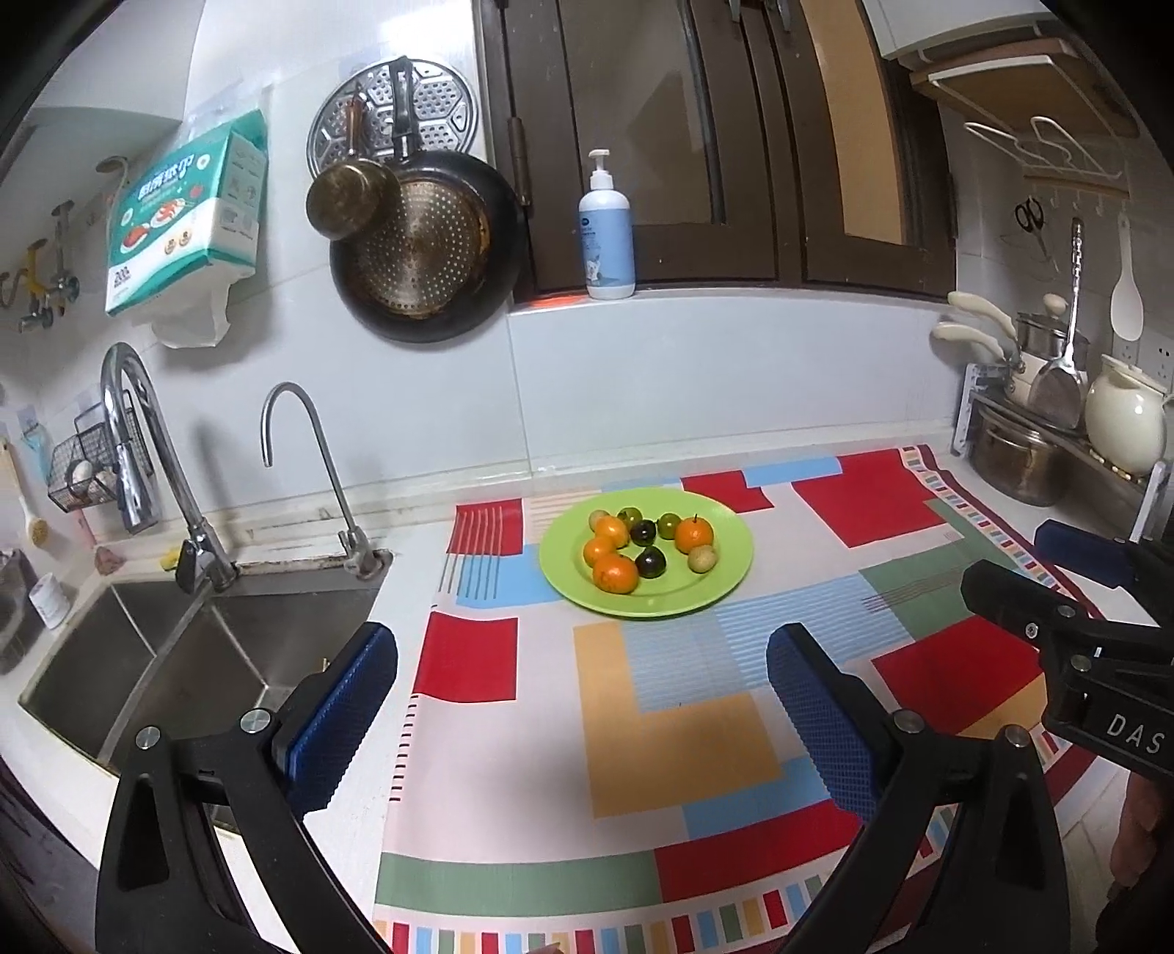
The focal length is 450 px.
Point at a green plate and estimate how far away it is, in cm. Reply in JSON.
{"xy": [723, 580], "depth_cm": 39.1}
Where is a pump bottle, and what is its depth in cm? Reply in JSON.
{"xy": [607, 228], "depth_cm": 43.7}
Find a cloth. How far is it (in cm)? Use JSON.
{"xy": [683, 742], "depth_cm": 27.2}
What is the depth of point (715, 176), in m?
0.47
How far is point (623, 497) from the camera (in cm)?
54.0
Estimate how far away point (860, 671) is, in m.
0.29
